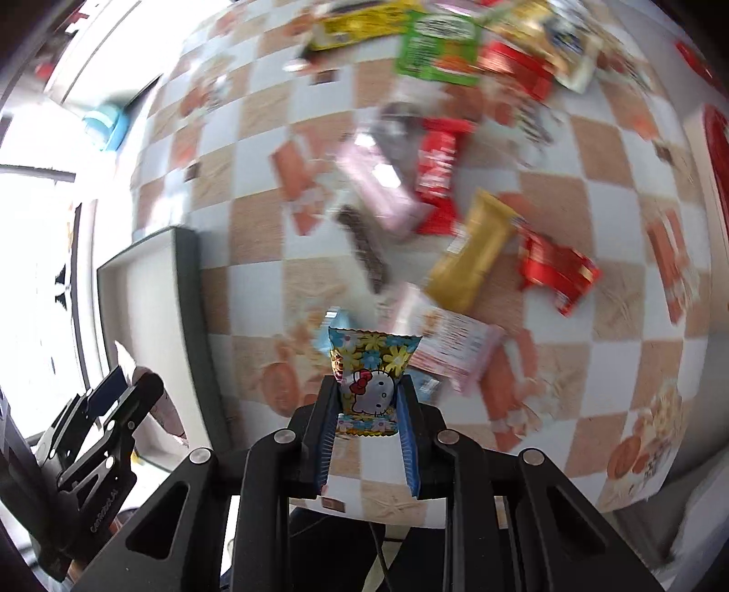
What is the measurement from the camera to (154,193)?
287 mm

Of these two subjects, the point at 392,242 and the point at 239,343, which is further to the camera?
the point at 239,343

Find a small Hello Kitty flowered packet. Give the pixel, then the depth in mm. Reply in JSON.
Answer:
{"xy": [368, 379], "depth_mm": 105}

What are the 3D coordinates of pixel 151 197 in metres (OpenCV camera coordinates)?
(-0.305, -0.161, 0.289)

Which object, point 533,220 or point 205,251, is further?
point 205,251

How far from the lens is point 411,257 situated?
215mm

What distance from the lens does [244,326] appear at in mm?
257

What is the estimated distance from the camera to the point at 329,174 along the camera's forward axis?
0.227 metres

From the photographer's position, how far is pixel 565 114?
0.167m

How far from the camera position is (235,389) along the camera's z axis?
266mm

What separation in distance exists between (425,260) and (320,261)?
8.7 cm

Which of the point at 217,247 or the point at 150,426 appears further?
the point at 150,426

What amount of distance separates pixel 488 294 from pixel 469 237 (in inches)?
1.83

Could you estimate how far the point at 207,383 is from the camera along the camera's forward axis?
252 mm

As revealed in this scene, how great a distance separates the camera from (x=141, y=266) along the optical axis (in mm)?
289

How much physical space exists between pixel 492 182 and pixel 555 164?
6.7cm

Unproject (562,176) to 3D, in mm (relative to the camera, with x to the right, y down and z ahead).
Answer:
(166, -114, 177)

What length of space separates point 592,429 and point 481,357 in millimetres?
142
